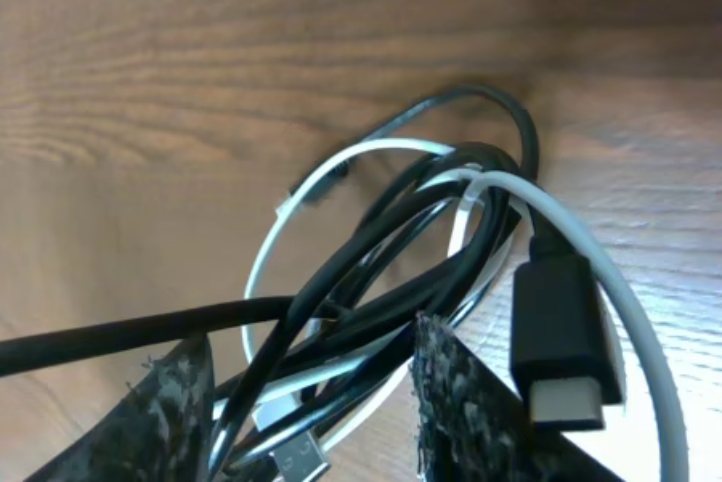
Fingertips to the black plug located at (563, 325): how far? No need to be exact. 46 mm
